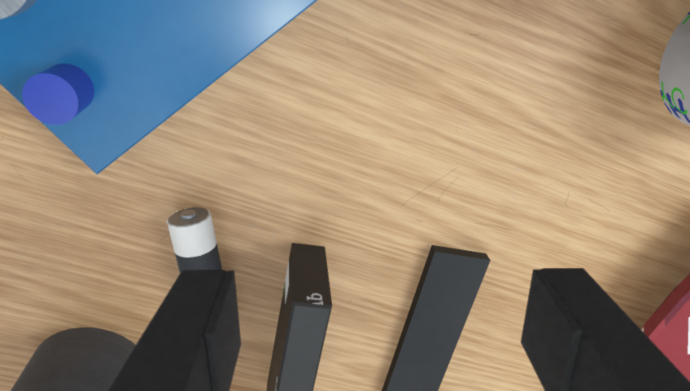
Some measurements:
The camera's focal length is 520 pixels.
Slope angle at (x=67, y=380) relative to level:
90 deg
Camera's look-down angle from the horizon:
64 deg
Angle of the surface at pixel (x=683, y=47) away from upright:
3 deg
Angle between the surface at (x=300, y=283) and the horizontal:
90 deg
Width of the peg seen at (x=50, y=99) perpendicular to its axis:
14 millimeters
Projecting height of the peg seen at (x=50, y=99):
13 millimeters
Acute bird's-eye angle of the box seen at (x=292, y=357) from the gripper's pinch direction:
79 deg
